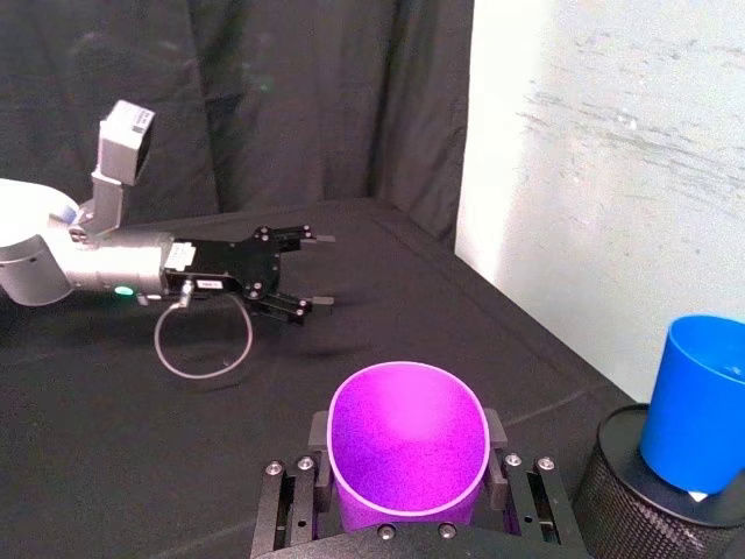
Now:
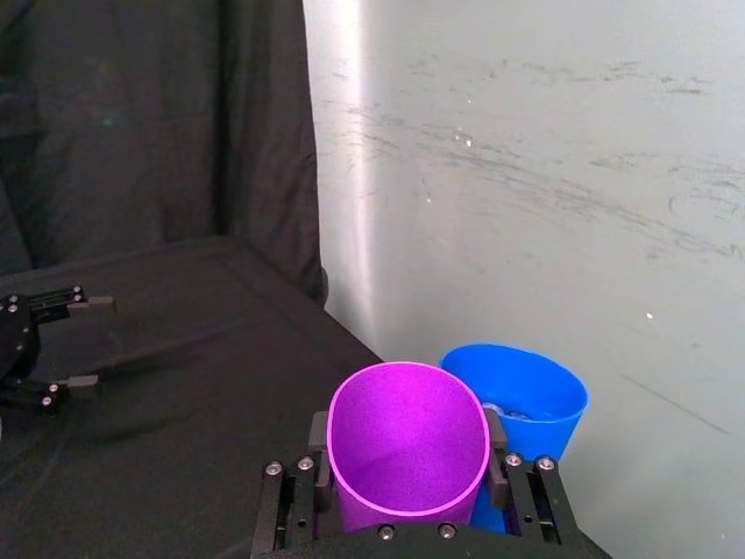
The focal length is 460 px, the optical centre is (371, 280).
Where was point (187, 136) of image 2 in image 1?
[355, 104]
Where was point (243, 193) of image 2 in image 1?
[393, 160]
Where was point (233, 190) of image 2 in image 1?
[384, 156]
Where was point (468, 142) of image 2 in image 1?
[633, 124]
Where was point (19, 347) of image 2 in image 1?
[274, 268]
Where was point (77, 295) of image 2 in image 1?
[307, 232]
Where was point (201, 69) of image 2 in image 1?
[376, 41]
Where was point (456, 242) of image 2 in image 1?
[602, 223]
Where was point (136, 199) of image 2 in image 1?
[306, 159]
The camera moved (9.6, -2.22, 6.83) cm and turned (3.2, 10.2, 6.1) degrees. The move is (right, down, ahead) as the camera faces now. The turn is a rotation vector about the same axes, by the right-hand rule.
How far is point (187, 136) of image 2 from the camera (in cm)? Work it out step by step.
In image 1: (355, 104)
Lens distortion: small
Corrected for the turn = (355, 104) rotated by (-3.2, -10.2, -6.1) degrees = (255, 136)
Shift in x = 255 − 187 = 68 px
Pixels from centre = 255 − 371 = -116 px
Depth = (focal length × move right − pixels from centre × move ahead) ÷ shift = (460 × 9.6 − (-116) × 6.83) ÷ 68 = (4416 − (-792.28)) ÷ 68 = 5208.28 ÷ 68 = 76.6 cm
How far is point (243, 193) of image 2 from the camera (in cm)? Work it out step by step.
In image 1: (393, 160)
Lens distortion: small
Corrected for the turn = (393, 160) rotated by (-3.2, -10.2, -6.1) degrees = (300, 189)
Shift in x = 300 − 243 = 57 px
Pixels from centre = 300 − 371 = -71 px
Depth = (focal length × move right − pixels from centre × move ahead) ÷ shift = (460 × 9.6 − (-71) × 6.83) ÷ 57 = (4416 − (-484.93)) ÷ 57 = 4900.93 ÷ 57 = 86.0 cm
